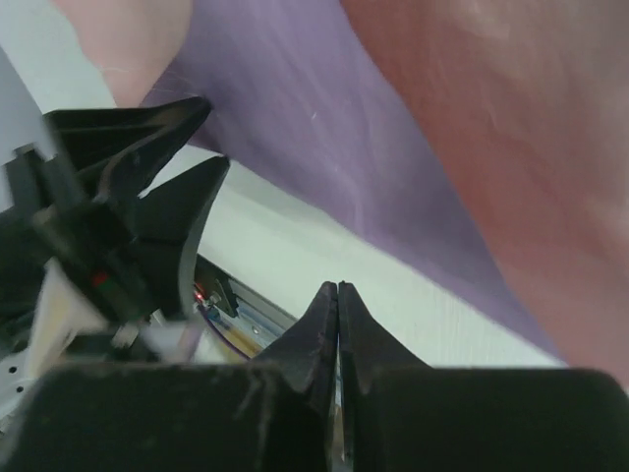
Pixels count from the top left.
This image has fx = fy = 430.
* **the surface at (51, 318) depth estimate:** 15.1 centimeters
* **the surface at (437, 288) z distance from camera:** 21.3 centimeters
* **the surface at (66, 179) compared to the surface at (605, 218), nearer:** the surface at (605, 218)
